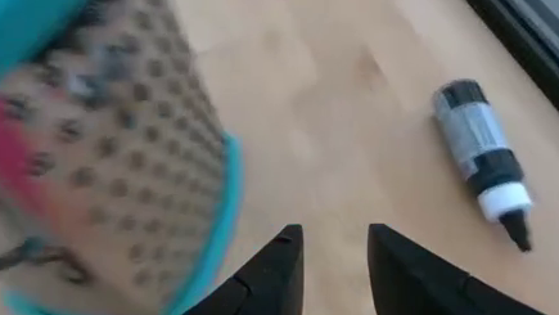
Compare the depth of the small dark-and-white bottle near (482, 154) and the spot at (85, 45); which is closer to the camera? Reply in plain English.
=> In the depth comparison of the small dark-and-white bottle near (482, 154) and the spot at (85, 45), the closer one is the spot at (85, 45).
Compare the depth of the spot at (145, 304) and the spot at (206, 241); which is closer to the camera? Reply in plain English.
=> In the depth comparison of the spot at (145, 304) and the spot at (206, 241), the closer one is the spot at (145, 304).
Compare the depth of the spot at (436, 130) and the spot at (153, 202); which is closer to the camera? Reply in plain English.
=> In the depth comparison of the spot at (436, 130) and the spot at (153, 202), the closer one is the spot at (153, 202).
